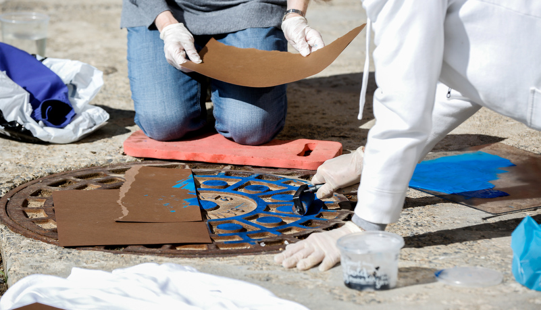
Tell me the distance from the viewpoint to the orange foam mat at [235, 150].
Roughly 1.97 m.

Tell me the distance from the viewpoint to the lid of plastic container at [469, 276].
Roughly 1.36 m.

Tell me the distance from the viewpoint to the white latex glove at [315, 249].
Roughly 1.42 m.

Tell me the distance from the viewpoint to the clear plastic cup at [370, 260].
Roughly 1.31 m.

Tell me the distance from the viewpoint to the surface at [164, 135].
Roughly 2.02 m.

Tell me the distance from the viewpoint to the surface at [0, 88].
Roughly 2.01 m.

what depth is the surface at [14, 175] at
Estimated at 1.83 m.

